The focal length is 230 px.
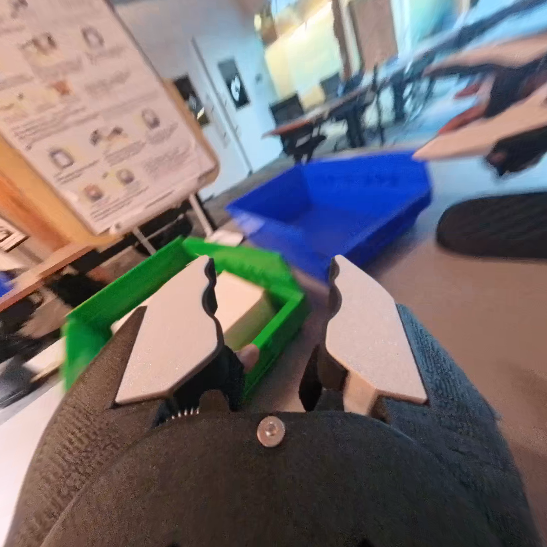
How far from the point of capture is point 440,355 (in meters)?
0.07

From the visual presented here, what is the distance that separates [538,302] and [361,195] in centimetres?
28.9

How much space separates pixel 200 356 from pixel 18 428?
0.50m

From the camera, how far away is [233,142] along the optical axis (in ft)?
15.64

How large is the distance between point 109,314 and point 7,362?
22.6 centimetres

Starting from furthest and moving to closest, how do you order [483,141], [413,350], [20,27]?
[20,27]
[483,141]
[413,350]

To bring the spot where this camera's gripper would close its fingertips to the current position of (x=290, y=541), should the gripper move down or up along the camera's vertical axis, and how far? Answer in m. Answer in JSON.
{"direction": "down", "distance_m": 0.052}

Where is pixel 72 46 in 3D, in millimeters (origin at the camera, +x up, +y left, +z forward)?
(401, 354, 405)

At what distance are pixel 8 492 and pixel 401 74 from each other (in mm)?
4589

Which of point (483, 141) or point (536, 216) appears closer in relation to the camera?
point (483, 141)

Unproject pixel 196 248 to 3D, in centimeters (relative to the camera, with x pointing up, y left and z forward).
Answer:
(4.2, 12.7, 37.9)

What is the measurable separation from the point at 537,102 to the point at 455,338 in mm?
195

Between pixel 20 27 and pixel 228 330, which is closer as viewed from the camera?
pixel 228 330

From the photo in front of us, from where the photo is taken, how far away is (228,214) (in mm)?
3454

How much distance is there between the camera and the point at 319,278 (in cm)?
31.8

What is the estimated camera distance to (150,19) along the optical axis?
3559 mm

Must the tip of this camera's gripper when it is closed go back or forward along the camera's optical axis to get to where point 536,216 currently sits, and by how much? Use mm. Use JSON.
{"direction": "forward", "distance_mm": 103}

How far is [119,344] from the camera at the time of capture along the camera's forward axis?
2.91 inches

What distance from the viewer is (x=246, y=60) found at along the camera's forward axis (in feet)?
15.02

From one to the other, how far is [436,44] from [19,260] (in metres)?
5.74

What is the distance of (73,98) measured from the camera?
1.334 ft

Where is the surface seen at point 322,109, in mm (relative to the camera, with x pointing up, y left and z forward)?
(1659, -493, 2318)

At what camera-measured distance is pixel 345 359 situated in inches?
2.70

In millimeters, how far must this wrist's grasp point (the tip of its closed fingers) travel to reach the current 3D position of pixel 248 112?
5805

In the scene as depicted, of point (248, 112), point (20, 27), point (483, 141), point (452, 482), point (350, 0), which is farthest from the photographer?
point (248, 112)

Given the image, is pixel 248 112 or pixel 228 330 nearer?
pixel 228 330

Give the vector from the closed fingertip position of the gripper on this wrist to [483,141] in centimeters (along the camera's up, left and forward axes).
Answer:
(9.7, -17.1, 4.2)
